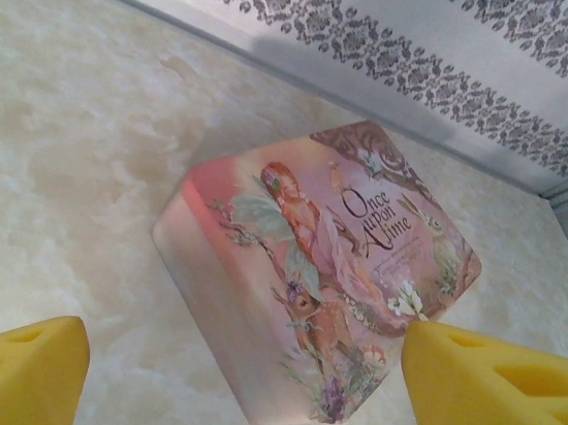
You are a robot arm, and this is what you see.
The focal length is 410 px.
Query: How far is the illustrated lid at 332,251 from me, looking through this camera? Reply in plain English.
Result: Estimated at 29.0 centimeters.
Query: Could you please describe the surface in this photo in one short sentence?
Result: It is a pale cream surface with a mottled, marble-like pattern.
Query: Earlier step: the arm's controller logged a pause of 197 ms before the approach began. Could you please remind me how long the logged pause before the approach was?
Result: 197 ms
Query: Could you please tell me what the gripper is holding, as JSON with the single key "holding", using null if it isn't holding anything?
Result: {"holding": null}
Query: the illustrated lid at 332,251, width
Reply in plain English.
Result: About 17.6 centimeters, judging by the image.
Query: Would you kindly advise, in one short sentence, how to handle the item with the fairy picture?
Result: Please grip it gently by its opposite sides and keep it level, so the printed top isn't scratched.
